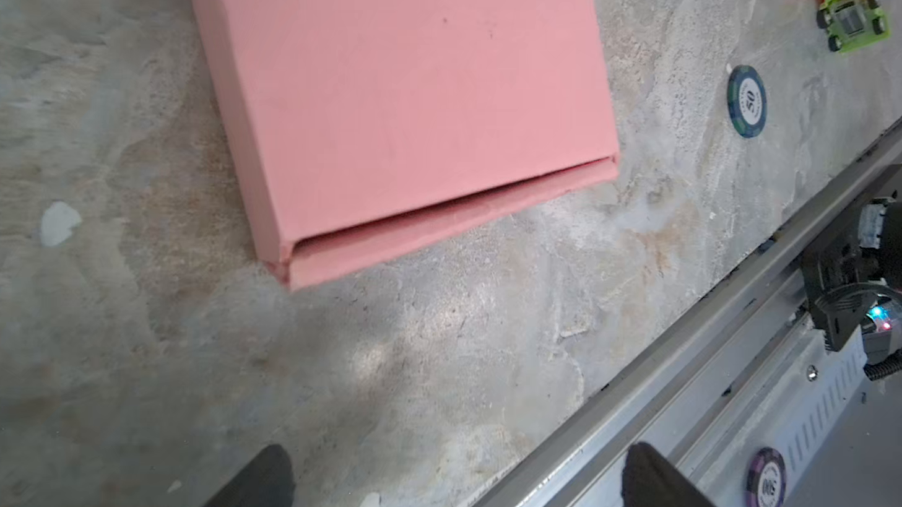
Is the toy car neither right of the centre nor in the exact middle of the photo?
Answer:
No
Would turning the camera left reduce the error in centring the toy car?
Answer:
No
